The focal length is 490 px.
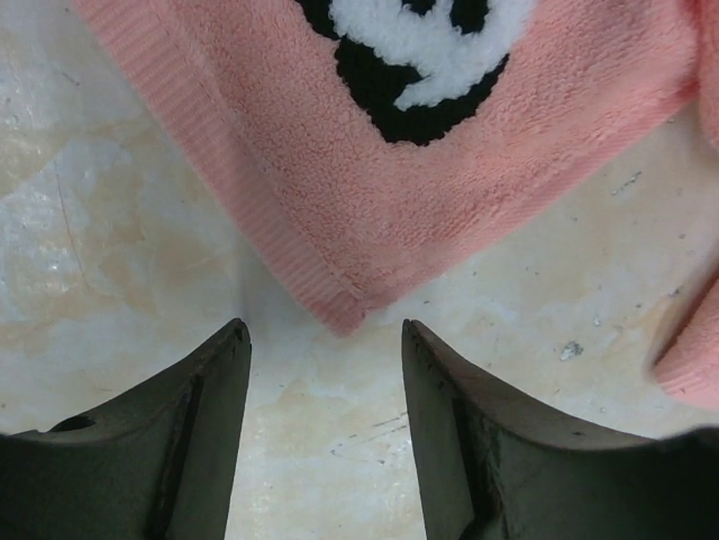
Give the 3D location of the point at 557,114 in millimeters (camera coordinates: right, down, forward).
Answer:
(55, -44, 140)

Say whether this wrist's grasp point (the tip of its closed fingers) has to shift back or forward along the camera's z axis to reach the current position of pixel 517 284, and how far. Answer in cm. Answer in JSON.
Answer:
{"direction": "forward", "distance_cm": 2.1}

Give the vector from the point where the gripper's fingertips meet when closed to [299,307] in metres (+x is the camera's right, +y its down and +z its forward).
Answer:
(-0.009, -0.007, 0.005)

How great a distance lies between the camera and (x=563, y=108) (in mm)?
139

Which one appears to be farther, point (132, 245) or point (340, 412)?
point (340, 412)

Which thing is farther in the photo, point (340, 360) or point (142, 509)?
point (340, 360)

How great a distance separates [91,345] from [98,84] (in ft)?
0.252

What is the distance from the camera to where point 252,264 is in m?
0.144

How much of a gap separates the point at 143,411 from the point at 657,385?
0.206 metres

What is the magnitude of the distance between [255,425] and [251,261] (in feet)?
0.210

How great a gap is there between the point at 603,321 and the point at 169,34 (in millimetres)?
171

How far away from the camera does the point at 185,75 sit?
0.117 m

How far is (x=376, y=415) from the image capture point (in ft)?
0.593

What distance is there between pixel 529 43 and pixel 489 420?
9.7 cm

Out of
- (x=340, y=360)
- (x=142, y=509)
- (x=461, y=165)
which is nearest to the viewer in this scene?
(x=142, y=509)

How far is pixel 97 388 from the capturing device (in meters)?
0.150

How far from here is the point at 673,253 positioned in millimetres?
179

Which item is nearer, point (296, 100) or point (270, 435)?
point (296, 100)

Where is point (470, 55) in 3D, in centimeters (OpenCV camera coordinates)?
(2.7, -5.3, 12.2)

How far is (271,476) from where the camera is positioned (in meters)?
0.182

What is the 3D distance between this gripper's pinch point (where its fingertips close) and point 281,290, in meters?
0.019

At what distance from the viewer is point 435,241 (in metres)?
0.154

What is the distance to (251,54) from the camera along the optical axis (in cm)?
11.8

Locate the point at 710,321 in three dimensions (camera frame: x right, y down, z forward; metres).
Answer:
(0.127, 0.019, 0.183)

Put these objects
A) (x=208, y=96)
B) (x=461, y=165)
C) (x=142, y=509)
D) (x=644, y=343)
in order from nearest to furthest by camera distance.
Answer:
(x=142, y=509) → (x=208, y=96) → (x=461, y=165) → (x=644, y=343)

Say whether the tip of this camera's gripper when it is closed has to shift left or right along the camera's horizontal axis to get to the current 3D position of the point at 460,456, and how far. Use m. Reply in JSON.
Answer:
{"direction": "right", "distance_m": 0.028}

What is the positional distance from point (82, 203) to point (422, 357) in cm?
9.8
